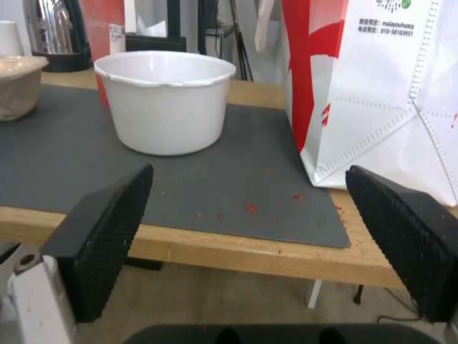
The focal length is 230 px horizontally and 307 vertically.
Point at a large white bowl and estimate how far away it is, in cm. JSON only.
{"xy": [164, 101], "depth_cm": 31.7}
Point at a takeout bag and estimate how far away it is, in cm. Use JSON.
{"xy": [382, 91], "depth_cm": 27.2}
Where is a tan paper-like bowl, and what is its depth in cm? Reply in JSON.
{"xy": [16, 86], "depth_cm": 39.6}
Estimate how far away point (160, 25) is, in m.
0.778
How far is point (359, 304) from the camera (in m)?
1.169
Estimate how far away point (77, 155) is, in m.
0.349
